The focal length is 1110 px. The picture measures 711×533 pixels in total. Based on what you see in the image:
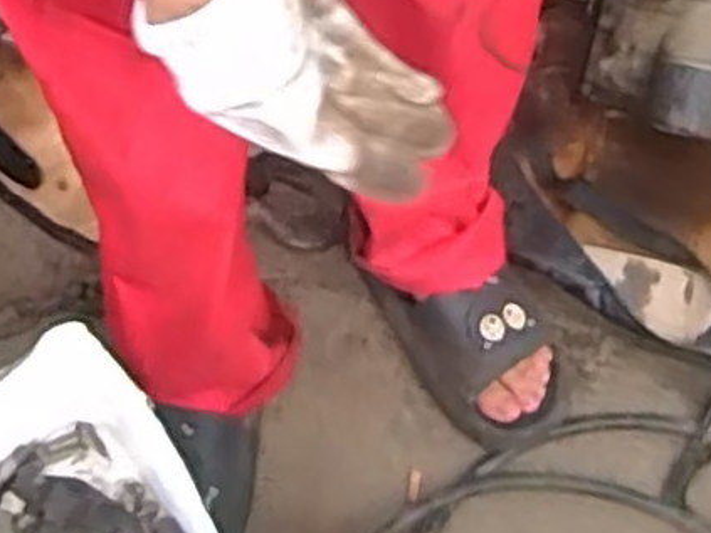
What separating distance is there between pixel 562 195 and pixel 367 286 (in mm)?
218

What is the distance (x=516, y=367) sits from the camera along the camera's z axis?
0.926m

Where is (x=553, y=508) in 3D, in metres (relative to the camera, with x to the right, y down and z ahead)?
(0.155, 0.190, 0.878)

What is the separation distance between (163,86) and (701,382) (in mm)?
553

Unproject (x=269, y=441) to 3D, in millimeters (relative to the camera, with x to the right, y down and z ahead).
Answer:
(-74, 149, 948)

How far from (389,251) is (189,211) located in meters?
0.248

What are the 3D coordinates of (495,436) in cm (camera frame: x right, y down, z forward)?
(11.4, 13.9, 91.6)

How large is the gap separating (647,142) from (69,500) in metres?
0.742

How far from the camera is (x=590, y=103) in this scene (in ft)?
3.755

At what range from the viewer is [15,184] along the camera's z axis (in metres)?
1.075

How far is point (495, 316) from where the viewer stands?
2.982 feet

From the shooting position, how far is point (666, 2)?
1.041 m

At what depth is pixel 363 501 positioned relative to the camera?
36.53 inches

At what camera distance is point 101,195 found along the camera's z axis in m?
0.734

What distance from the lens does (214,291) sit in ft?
2.473

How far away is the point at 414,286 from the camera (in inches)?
36.48

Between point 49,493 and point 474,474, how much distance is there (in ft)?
1.324
